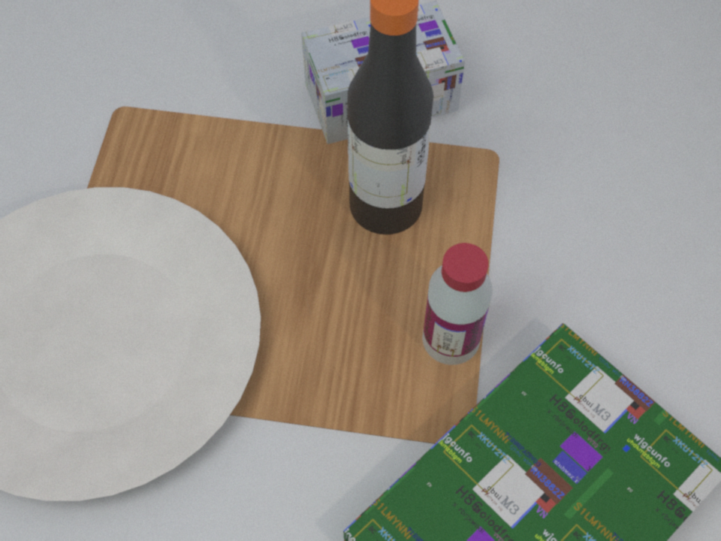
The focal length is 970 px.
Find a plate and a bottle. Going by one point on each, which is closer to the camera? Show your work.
Plate: pixel (116, 340), depth ≈ 73.2 cm
Bottle: pixel (389, 122), depth ≈ 65.7 cm
Comparison: 65.7 < 73.2
Answer: bottle
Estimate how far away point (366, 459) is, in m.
0.693
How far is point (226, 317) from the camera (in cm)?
73.2
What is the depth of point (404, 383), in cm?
71.9
